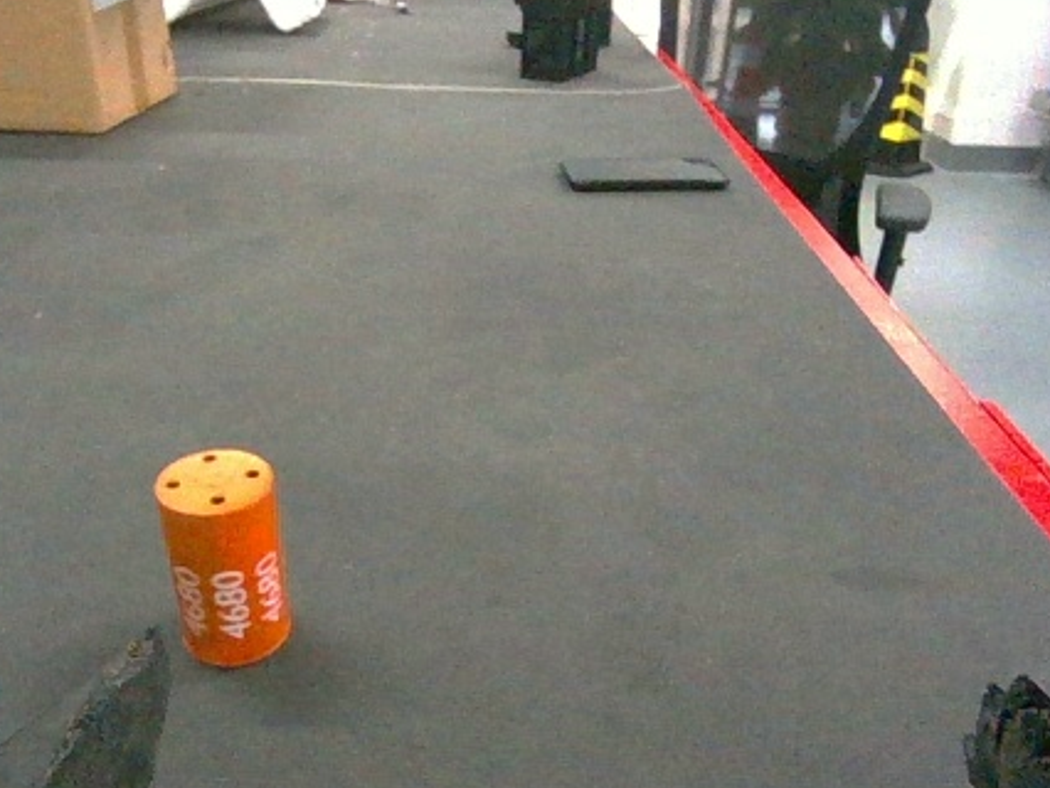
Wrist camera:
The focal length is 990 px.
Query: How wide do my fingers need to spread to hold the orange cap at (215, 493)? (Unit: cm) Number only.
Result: 4.3
